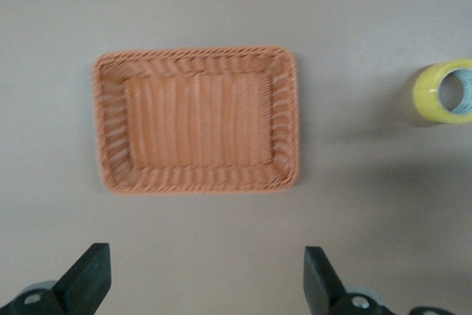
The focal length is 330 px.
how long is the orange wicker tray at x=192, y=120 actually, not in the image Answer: approximately 34.2 cm
